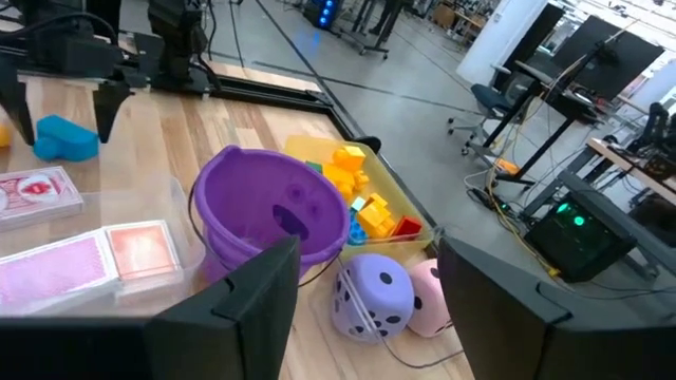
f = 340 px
Q1. How far is the red-and-white card pack seen at (40, 198) from my fingertips (inches)? Just the number.
A1. 16.9

